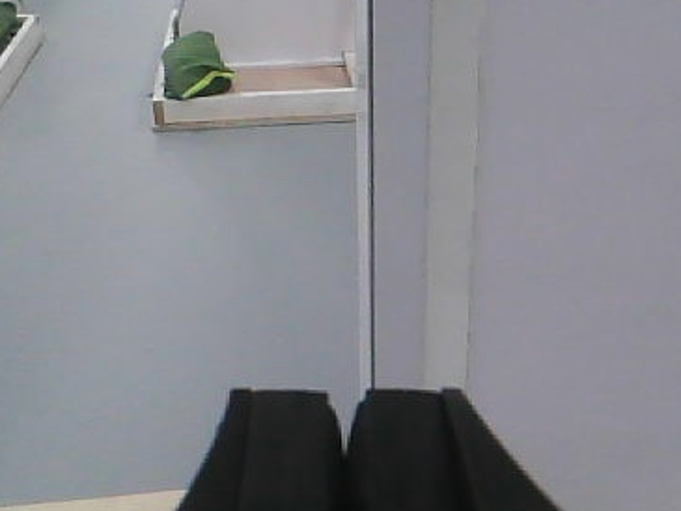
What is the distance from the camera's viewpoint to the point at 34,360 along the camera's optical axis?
68.38 inches

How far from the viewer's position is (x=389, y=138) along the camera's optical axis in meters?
0.51

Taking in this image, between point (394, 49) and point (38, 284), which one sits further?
point (38, 284)

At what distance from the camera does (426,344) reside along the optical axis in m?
0.58

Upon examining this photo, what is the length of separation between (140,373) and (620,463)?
117.6cm

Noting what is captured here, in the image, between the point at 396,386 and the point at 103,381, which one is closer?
the point at 396,386

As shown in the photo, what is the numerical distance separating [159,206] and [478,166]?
1.86 metres

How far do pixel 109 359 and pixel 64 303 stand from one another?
249mm

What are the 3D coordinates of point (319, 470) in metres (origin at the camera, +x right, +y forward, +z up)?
(-0.002, 0.096, -0.022)

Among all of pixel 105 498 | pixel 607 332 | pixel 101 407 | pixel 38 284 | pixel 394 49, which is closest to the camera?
pixel 394 49

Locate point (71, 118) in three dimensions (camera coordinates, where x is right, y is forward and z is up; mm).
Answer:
(-840, 2896, 432)

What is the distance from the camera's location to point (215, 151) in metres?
2.62

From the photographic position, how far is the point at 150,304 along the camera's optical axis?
1902 mm

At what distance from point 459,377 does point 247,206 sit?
68.79 inches

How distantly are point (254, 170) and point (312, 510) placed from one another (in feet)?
7.96

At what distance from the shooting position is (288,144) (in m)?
2.66

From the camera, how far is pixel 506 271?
1.872ft

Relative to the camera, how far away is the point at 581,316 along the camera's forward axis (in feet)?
1.95

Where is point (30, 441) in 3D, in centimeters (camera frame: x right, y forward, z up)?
(-50.2, 153.2, -30.1)

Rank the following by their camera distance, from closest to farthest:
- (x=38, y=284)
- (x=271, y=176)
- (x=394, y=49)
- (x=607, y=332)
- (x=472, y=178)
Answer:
(x=394, y=49)
(x=472, y=178)
(x=607, y=332)
(x=38, y=284)
(x=271, y=176)

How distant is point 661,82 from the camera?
0.52 metres

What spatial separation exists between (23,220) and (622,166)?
1.95 m

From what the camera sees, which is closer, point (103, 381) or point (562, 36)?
point (562, 36)
